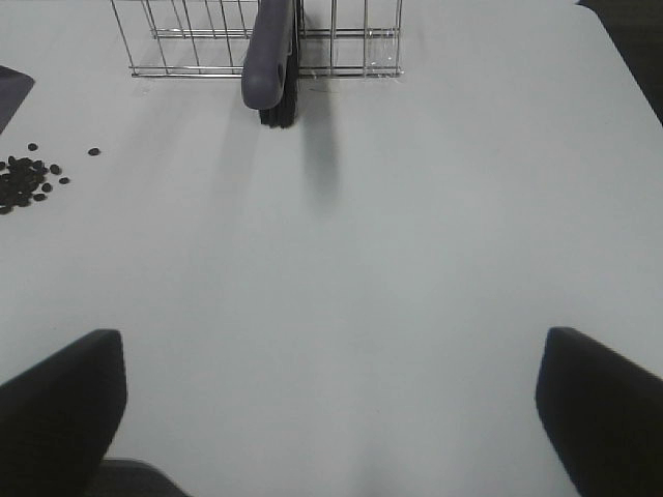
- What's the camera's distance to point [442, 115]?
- 53.6 cm
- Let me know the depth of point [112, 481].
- 32.2 cm
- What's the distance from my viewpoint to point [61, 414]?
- 9.3 cm
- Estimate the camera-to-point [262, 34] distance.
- 39.0 cm
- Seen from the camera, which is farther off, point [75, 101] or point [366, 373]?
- point [75, 101]
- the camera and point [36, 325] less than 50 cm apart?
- yes
